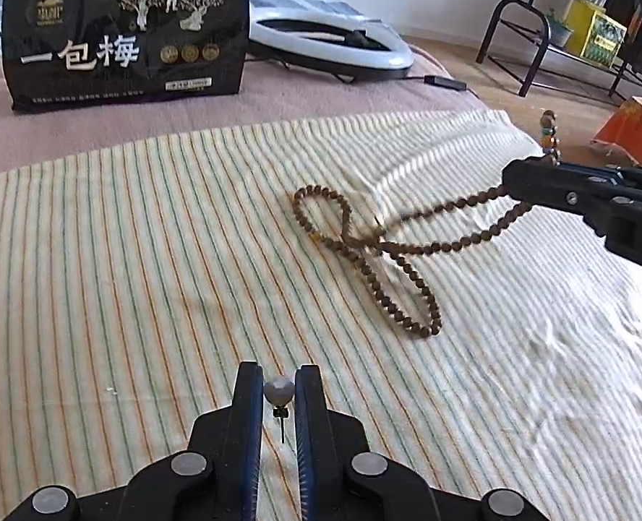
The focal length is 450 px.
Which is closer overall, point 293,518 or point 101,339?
point 293,518

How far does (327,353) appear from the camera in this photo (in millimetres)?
243

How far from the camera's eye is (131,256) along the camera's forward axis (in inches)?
9.99

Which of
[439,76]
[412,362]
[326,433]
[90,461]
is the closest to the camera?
[326,433]

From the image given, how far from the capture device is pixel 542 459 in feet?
0.740

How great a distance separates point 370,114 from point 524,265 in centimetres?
21.7

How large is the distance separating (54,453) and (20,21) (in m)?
0.354

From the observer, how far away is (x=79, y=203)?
0.272 metres

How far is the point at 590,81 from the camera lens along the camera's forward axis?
2.361m

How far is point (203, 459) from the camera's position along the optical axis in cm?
7.6

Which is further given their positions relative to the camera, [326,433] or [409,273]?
[409,273]

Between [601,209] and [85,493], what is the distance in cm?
23.8

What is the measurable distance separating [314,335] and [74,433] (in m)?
0.139

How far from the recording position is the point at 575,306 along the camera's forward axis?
0.324m

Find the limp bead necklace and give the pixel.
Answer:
(371, 249)

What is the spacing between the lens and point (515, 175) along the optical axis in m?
0.189

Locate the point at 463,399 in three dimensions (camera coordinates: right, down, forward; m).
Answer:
(0.085, 0.080, 0.244)

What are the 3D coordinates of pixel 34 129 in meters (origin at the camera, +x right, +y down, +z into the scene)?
(-0.250, -0.118, 0.322)
